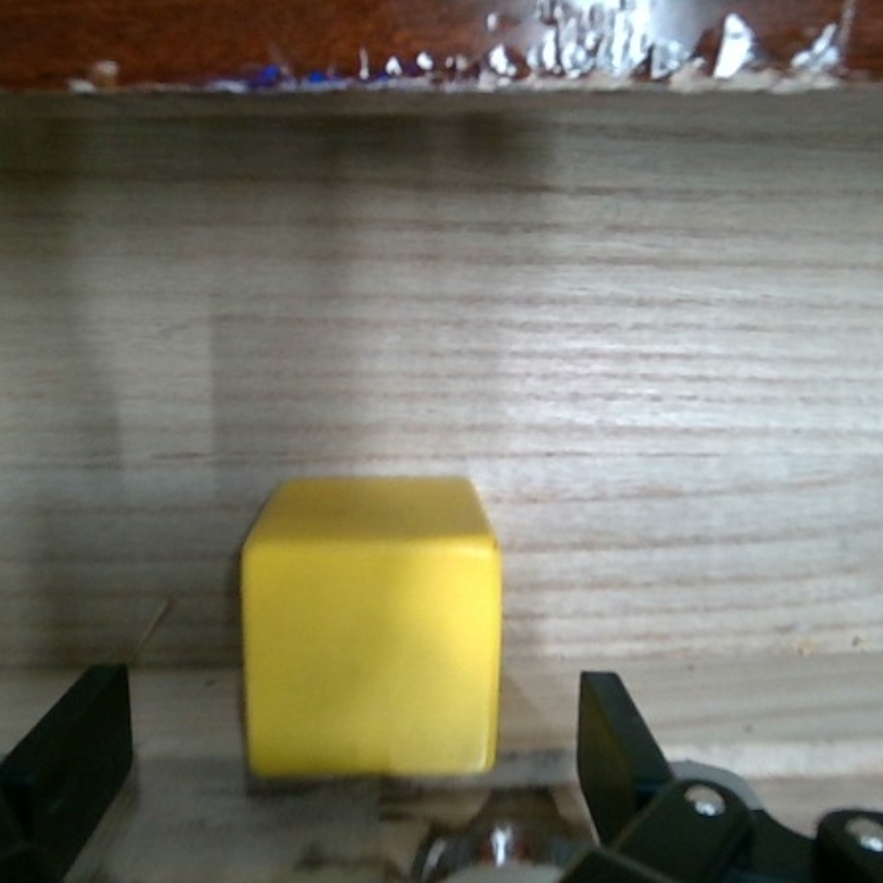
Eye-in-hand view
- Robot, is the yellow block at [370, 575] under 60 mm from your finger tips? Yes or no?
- Yes.
